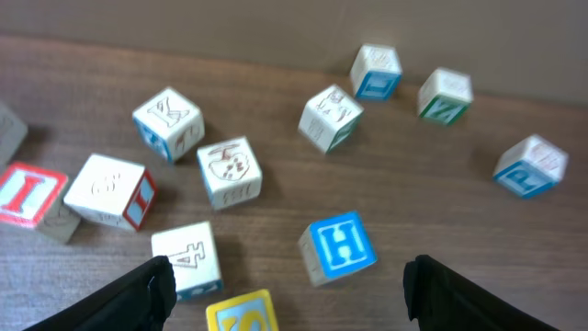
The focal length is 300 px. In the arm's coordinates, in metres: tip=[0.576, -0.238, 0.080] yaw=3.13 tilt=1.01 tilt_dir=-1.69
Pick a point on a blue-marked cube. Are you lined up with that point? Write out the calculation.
Blue-marked cube: at (377, 69)
Where the gripper would land if it went straight down: (272, 296)
Gap right in the picture: about 0.075 m
Gap up in the picture: about 0.168 m
Picture right, in the arm's axes = (cos(yaw), sin(yaw)) = (cos(3.13), sin(3.13)) = (-1.000, 0.012)
Picture up, in the arm's axes = (-sin(yaw), cos(yaw)) = (-0.012, -1.000)
Move = gap right * picture right + gap up * picture up = 0.075 * (-1.000, 0.012) + 0.168 * (-0.012, -1.000) = (-0.077, -0.167) m
Target = tip + move = (0.576, -0.238) + (-0.077, -0.167) = (0.499, -0.405) m
Length of the move = sqrt((-0.077)^2 + (-0.167)^2) = 0.184 m
Lined up (within 0.02 m)? 0.184 >= 0.02, so no
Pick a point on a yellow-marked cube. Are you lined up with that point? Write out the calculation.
Yellow-marked cube: at (243, 313)
Where the gripper would land if it went straight down: (272, 296)
Gap right in the picture: about -0.013 m
Gap up in the picture: about -0.007 m
Picture right, in the arm's axes = (cos(yaw), sin(yaw)) = (cos(3.13), sin(3.13)) = (-1.000, 0.012)
Picture up, in the arm's axes = (-sin(yaw), cos(yaw)) = (-0.012, -1.000)
Move = gap right * picture right + gap up * picture up = -0.013 * (-1.000, 0.012) + (-0.007) * (-0.012, -1.000) = (0.013, 0.007) m
Target = tip + move = (0.576, -0.238) + (0.013, 0.007) = (0.589, -0.231) m
Length of the move = sqrt(0.013^2 + 0.007^2) = 0.015 m
Lined up (within 0.02 m)? 0.015 < 0.02, so yes
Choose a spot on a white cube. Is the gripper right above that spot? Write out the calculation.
White cube: at (168, 119)
Where the gripper would land if it went straight down: (272, 296)
Gap right in the picture: about -0.069 m
Gap up in the picture: about 0.098 m
Picture right, in the arm's axes = (cos(yaw), sin(yaw)) = (cos(3.13), sin(3.13)) = (-1.000, 0.012)
Picture up, in the arm's axes = (-sin(yaw), cos(yaw)) = (-0.012, -1.000)
Move = gap right * picture right + gap up * picture up = -0.069 * (-1.000, 0.012) + 0.098 * (-0.012, -1.000) = (0.068, -0.099) m
Target = tip + move = (0.576, -0.238) + (0.068, -0.099) = (0.644, -0.337) m
Length of the move = sqrt(0.068^2 + (-0.099)^2) = 0.120 m
Lined up (within 0.02 m)? 0.120 >= 0.02, so no
